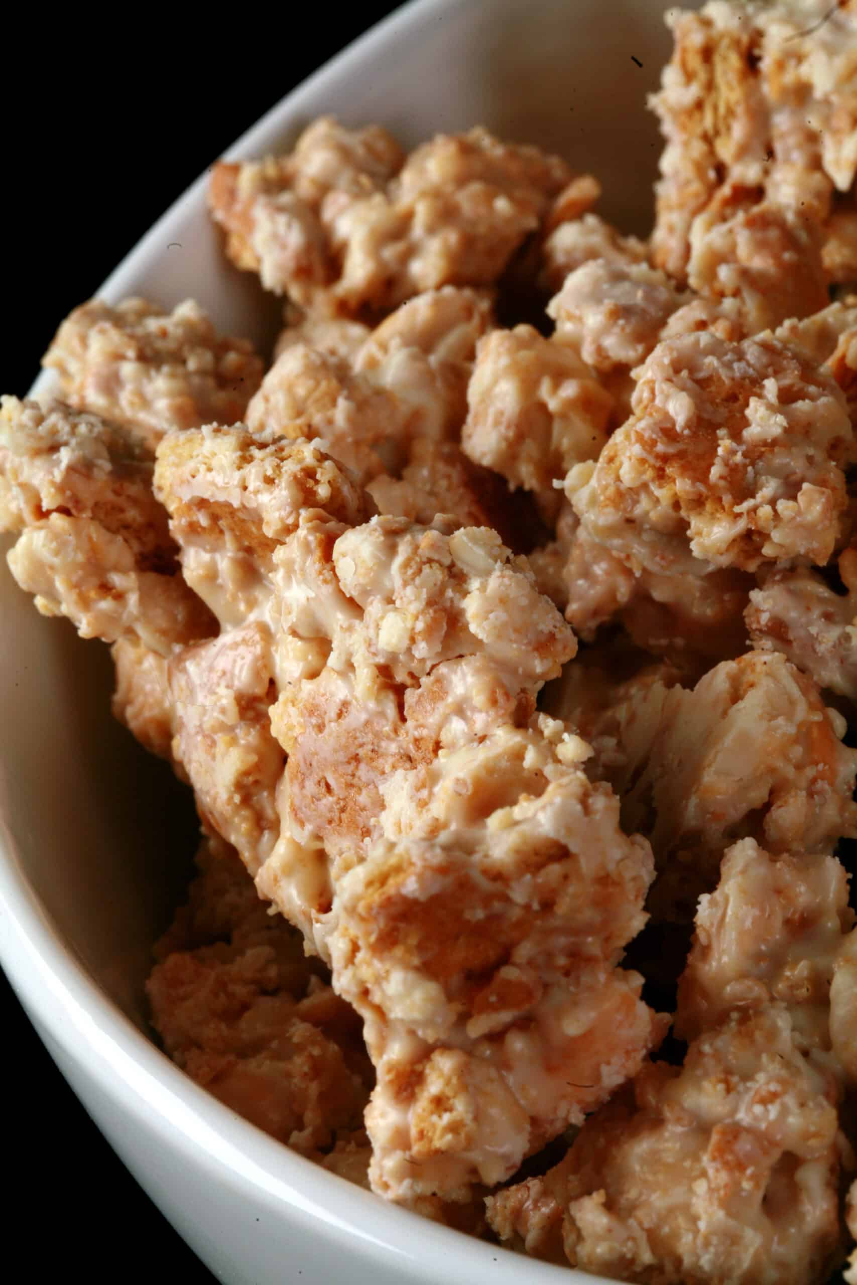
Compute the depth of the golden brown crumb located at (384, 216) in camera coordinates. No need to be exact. 11 inches
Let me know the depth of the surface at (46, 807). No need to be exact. 10 inches
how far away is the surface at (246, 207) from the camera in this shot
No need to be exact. 12 inches
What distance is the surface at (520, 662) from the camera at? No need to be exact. 9 inches
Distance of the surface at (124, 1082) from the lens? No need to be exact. 9 inches
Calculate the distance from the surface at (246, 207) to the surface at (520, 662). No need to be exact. 4 inches
